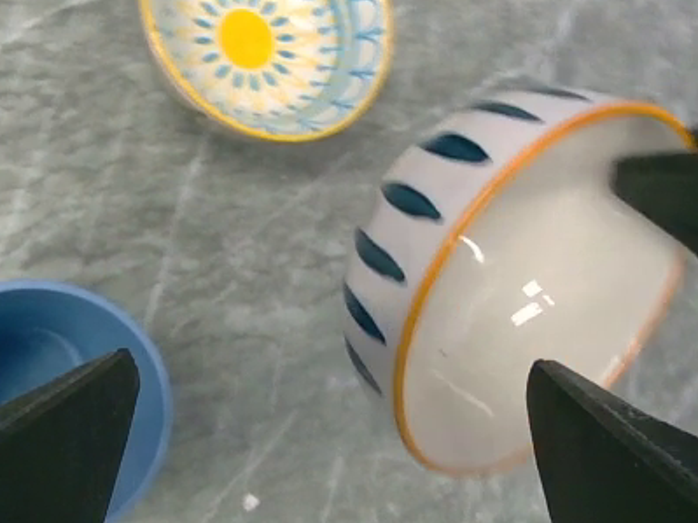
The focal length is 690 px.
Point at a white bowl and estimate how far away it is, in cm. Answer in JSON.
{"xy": [501, 258], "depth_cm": 22.5}
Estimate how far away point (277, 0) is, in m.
0.36
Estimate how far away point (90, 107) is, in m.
0.34
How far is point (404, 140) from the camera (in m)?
0.43
